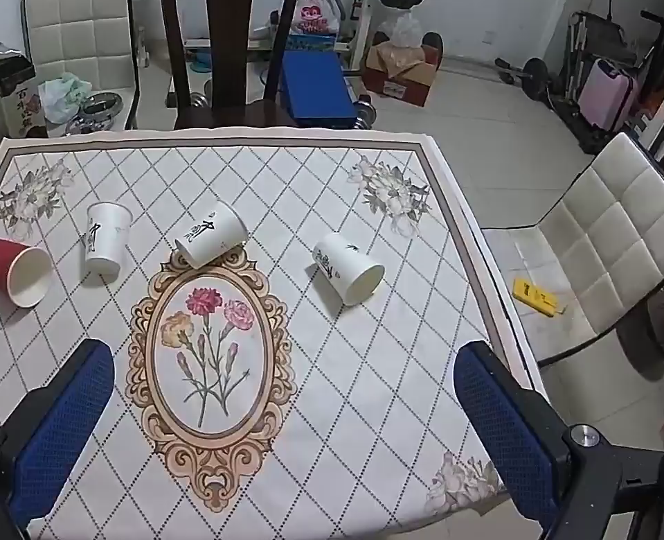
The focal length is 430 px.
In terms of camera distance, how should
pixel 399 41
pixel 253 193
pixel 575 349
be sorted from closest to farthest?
pixel 253 193 < pixel 575 349 < pixel 399 41

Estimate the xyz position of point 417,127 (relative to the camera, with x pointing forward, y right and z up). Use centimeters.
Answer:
(211.8, 46.2, 73.3)

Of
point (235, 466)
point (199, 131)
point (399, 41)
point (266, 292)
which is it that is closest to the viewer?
point (235, 466)

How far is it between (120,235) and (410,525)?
0.540m

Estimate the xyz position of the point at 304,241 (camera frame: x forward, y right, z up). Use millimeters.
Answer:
(648, -41, 43)

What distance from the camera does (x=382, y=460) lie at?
483mm

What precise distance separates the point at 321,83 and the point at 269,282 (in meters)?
1.440

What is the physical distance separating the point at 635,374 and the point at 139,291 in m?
1.844

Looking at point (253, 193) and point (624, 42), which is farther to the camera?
point (624, 42)

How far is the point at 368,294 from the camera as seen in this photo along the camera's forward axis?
606 millimetres

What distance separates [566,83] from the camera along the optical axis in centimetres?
255.0

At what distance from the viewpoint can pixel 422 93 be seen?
2176 mm

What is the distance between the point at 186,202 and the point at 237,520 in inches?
18.76

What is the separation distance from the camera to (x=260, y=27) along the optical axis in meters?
2.043

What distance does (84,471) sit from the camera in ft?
1.301

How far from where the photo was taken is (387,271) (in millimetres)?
645

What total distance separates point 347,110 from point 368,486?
158.3 cm

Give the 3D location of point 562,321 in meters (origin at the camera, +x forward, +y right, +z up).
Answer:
(1.021, 0.620, -0.150)

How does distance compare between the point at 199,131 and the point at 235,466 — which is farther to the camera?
the point at 199,131

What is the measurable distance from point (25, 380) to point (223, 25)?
3.668 ft

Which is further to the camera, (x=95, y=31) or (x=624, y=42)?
(x=624, y=42)

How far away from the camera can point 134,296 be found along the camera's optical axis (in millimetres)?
539

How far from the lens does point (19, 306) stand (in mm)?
459
